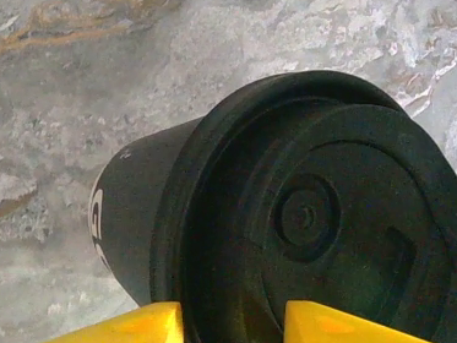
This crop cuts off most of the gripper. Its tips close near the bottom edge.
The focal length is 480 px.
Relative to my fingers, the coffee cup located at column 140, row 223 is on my left.
